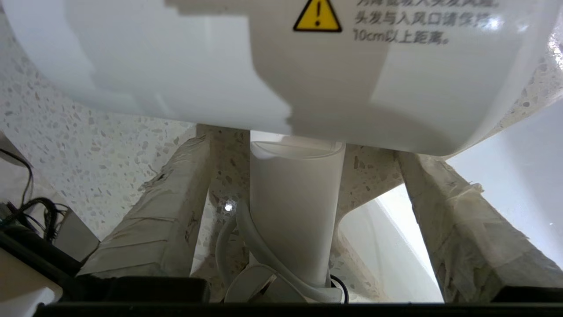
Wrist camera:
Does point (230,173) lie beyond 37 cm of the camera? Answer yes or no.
no
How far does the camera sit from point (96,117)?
16.0 cm
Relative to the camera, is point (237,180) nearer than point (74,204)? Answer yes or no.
yes
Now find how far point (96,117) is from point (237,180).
8.9 cm
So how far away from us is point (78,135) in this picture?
16.5 cm
